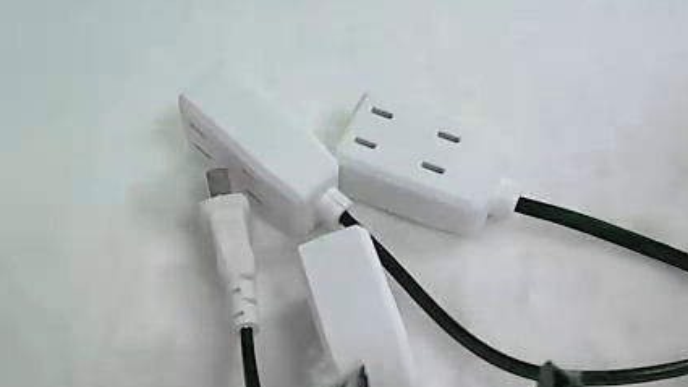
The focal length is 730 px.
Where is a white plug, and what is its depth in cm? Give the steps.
Pixel: (415, 165)
Opposite edges: (343, 139), (516, 199)
Size in pixels = √((516 − 343)² + (199 − 139)²) = 183 px
Real size ≈ 4.8 cm
Depth = focal length × real size / size in pixels = 730 × 4.8 / 183 = 19.1 cm
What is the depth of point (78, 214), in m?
0.207
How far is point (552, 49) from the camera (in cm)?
22.6
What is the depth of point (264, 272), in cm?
19.6
